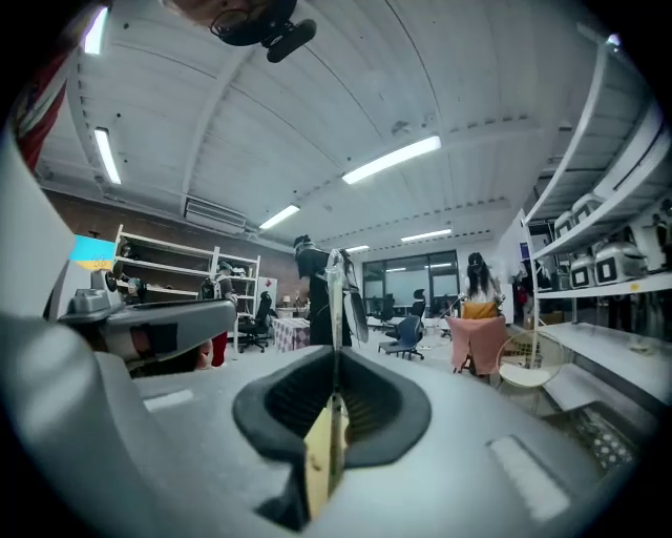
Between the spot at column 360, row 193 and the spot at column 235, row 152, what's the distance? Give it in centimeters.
Estimated: 206.5 centimeters.

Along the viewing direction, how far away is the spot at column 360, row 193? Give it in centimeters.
That's 265.4 centimeters.

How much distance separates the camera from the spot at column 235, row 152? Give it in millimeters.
That's 1598 millimeters.

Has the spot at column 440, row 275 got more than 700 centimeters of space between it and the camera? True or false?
False

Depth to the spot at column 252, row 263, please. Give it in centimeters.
That's 345.5 centimeters.

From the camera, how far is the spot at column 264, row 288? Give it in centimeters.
It's 352.6 centimeters away.

